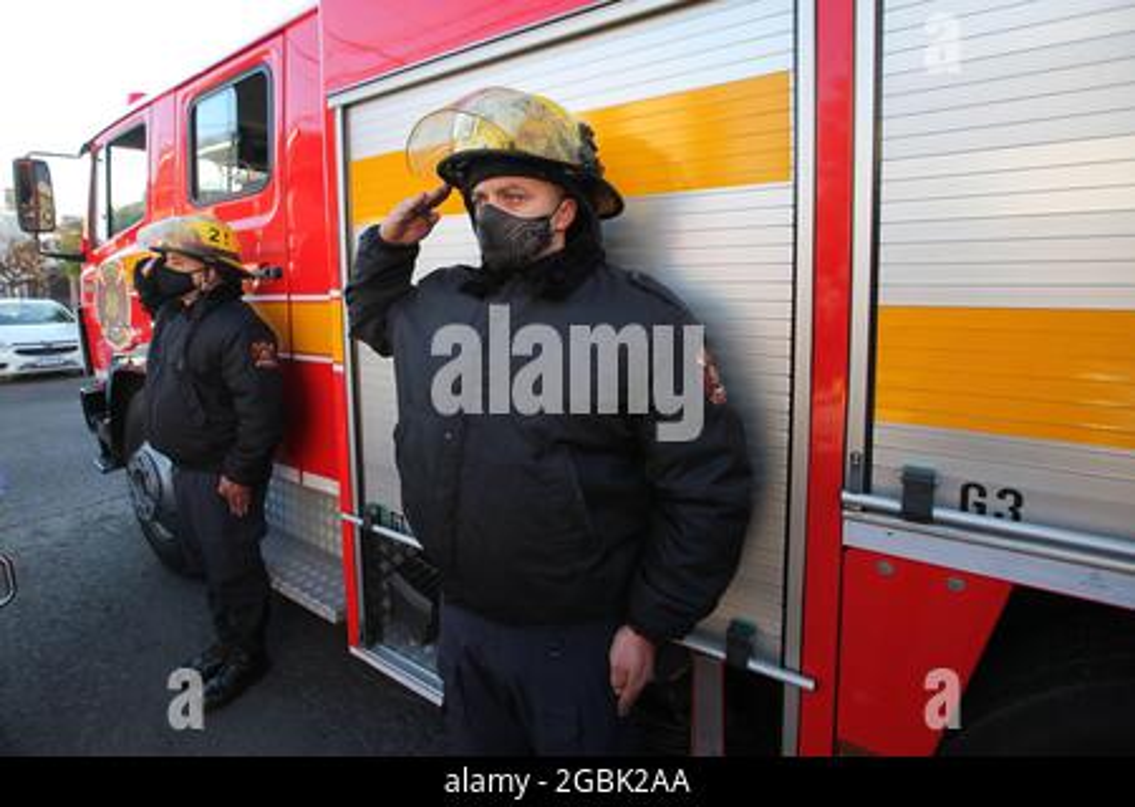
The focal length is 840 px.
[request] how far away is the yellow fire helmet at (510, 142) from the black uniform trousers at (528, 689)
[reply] about 3.2 ft
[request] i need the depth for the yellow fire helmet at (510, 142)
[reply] about 4.7 ft
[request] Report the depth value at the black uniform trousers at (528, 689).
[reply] about 5.1 ft
